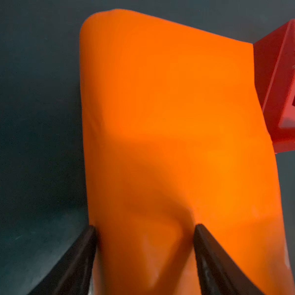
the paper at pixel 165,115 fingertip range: 6.7 cm
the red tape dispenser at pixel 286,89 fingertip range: 23.3 cm
